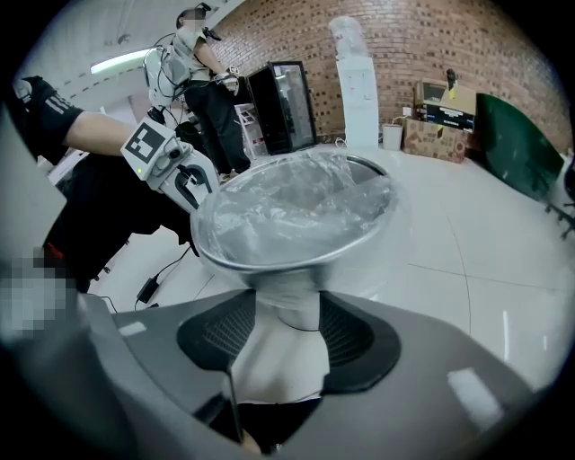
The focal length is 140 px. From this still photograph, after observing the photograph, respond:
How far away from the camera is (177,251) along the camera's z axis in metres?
0.62

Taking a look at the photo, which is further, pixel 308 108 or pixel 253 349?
pixel 308 108

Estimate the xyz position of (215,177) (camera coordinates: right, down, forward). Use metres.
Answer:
(-0.134, -0.088, 0.223)

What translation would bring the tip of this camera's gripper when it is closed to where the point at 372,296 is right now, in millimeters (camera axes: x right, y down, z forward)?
(221, 129, 182)

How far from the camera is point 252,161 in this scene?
69.26 inches

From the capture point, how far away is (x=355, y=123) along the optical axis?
1005 mm

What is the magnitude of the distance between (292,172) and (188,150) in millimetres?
197

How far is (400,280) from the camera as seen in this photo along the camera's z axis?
0.29 meters

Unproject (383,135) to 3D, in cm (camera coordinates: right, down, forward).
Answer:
(92.2, -87.8, 101.0)

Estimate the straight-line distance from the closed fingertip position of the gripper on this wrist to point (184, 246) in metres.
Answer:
0.77

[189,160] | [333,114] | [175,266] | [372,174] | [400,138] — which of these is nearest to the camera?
[372,174]

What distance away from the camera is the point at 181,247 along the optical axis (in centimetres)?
63.5

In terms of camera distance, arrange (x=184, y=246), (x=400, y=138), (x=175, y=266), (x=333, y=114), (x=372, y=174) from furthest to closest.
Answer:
(x=333, y=114) > (x=400, y=138) > (x=184, y=246) > (x=175, y=266) > (x=372, y=174)

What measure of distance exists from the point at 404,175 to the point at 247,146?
74.62 inches

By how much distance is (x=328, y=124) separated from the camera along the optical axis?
144.2 centimetres

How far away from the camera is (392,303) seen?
26.1 centimetres

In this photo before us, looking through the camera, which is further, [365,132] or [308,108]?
[308,108]

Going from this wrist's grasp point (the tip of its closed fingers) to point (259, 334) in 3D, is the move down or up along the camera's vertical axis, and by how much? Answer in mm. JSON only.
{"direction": "down", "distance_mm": 225}

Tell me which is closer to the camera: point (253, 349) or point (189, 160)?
point (189, 160)

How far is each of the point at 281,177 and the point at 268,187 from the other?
32mm

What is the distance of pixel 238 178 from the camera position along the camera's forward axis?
23.8cm

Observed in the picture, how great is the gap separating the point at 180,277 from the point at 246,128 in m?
1.96

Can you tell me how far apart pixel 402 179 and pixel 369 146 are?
0.68m

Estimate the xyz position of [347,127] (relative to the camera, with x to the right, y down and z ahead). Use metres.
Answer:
(0.562, -0.938, 1.064)

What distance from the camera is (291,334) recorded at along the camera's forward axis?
0.901 feet

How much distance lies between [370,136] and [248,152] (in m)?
1.60

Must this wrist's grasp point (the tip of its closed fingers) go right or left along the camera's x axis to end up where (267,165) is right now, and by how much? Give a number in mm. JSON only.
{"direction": "left", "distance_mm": 34}
